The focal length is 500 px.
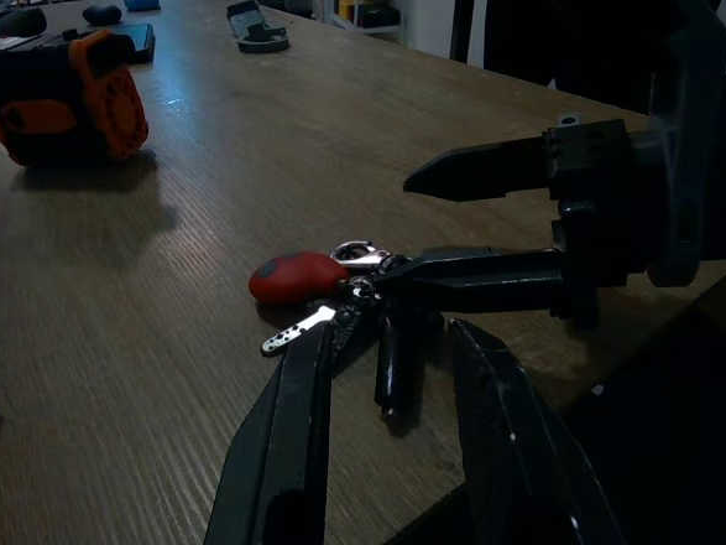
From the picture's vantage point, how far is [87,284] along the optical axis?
0.263 m

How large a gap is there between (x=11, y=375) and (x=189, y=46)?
1.914ft

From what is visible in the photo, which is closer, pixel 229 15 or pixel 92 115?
pixel 92 115

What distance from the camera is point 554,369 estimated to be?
20.9cm

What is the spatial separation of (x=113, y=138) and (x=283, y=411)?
33.9 cm

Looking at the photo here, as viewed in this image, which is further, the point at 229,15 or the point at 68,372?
the point at 229,15

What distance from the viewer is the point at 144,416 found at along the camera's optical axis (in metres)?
0.194

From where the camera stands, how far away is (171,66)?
23.49 inches

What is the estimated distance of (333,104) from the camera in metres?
0.476

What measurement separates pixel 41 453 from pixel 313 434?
16.2 cm

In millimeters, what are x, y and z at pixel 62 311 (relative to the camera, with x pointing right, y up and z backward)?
(-151, -20, -246)

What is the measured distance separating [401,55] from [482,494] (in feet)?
1.987

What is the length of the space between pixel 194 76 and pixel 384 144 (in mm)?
290

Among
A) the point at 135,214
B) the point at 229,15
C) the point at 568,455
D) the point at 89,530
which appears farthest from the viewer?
the point at 229,15

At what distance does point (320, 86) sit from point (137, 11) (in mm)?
568

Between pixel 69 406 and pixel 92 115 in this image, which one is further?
pixel 92 115

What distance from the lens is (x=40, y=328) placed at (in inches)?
9.30

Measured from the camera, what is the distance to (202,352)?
22.0 cm

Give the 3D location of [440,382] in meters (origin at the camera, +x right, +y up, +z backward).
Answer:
(0.032, -0.045, -0.204)

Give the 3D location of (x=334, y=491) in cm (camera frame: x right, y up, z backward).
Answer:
(-1.0, -7.5, -16.9)

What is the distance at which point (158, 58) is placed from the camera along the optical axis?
0.624 metres

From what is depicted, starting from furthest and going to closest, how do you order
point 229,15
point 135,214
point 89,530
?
1. point 229,15
2. point 135,214
3. point 89,530

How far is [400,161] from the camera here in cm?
37.2
